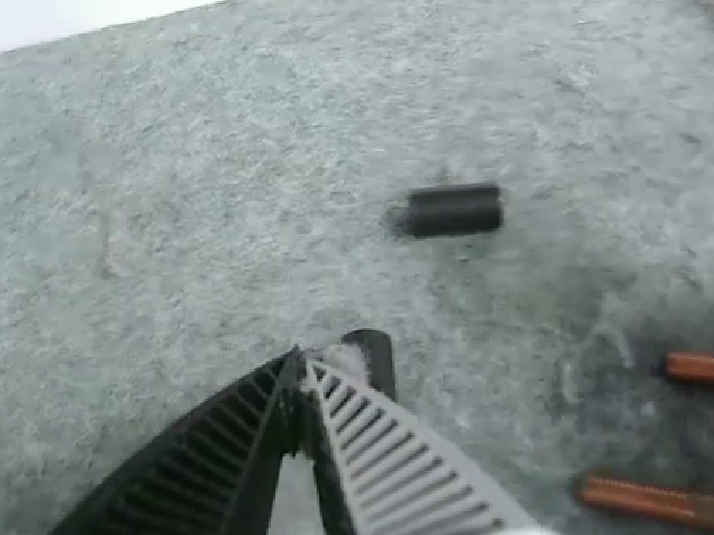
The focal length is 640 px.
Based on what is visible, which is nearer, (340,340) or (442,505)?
(442,505)

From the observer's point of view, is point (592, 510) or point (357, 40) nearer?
point (592, 510)

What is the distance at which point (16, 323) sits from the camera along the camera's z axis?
0.255 m

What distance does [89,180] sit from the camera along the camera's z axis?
0.310m

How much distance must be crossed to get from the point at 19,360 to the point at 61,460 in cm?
5.3

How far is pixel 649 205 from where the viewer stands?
0.244m

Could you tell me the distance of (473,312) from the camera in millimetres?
225

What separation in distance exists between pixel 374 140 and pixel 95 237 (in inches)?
5.26

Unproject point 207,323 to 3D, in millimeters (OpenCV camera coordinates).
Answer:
(-57, 21, 239)

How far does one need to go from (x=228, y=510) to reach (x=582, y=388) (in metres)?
0.142

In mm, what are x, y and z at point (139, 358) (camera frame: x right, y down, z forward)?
(-81, 34, 233)

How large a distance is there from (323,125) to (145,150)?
92 millimetres

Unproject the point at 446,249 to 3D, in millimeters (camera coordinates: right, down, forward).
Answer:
(34, -7, 245)

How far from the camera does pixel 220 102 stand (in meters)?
0.336

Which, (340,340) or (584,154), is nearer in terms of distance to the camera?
(340,340)

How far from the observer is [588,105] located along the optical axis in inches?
11.29

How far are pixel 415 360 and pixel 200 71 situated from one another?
0.231 metres

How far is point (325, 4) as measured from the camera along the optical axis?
0.385m

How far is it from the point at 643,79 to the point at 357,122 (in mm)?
129

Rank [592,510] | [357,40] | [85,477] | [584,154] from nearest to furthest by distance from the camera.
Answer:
[592,510]
[85,477]
[584,154]
[357,40]

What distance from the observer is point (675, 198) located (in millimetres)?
244

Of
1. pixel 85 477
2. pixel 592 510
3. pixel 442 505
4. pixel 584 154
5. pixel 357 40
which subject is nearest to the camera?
pixel 442 505

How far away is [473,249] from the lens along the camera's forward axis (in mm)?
243
